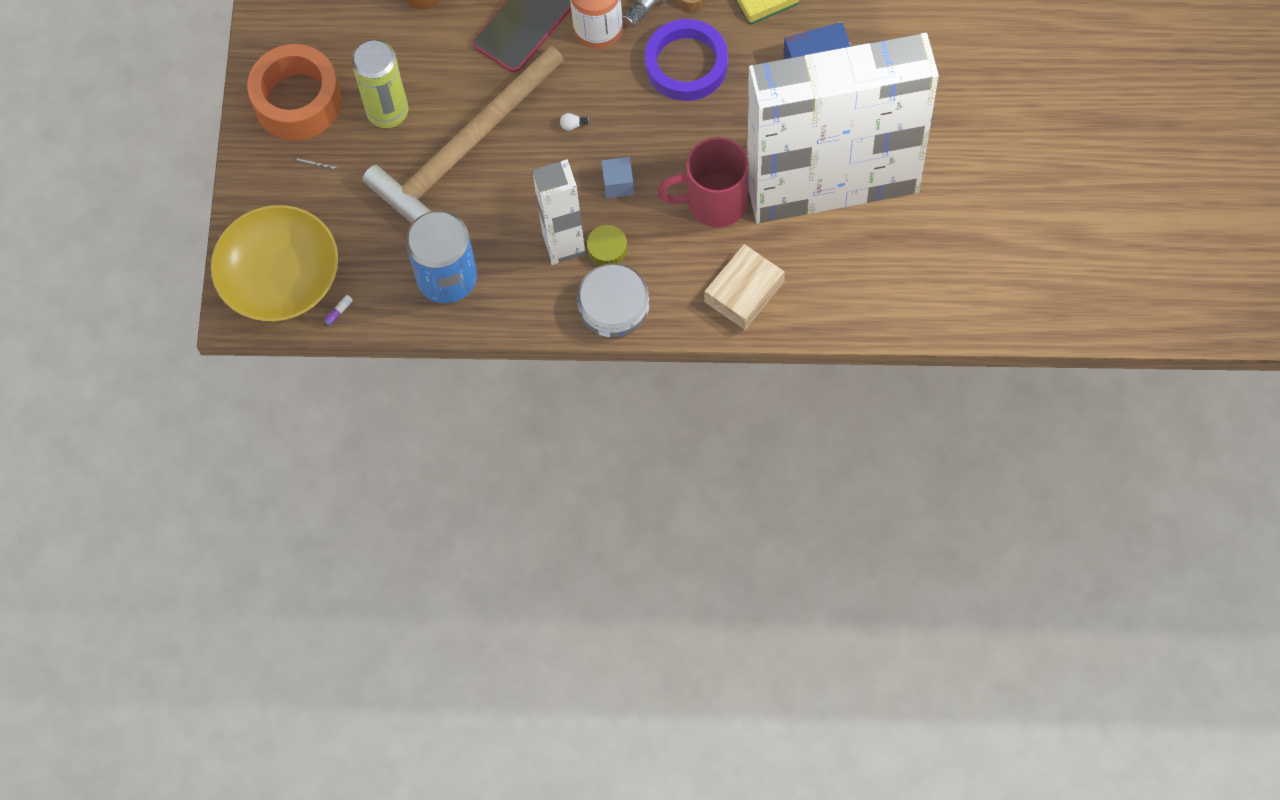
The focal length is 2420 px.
Prompt: Has the can located at (441, 256) got more than 6 m of space between it and the camera? Write 1 for yes and 0 for no.
Response: 0

Prompt: Is the distance from the camera to the surface at (805, 35) greater than the distance to the surface at (288, 358)? Write 1 for yes and 0 for no.
Response: 0

Prompt: Please identify which of the surface at (294, 279) and the surface at (121, 640) is nearest the camera.
Response: surface at (294, 279)

Prompt: How long would a straight line from the surface at (927, 96) to the surface at (288, 358) be, in metres? Number only.
Response: 1.32

Prompt: How far does the cap located at (607, 245) lie from the point of view of this shot, in metres? Number only.
Response: 2.92

Prompt: Camera distance of the surface at (538, 48), in metres? Number only.
Response: 3.04

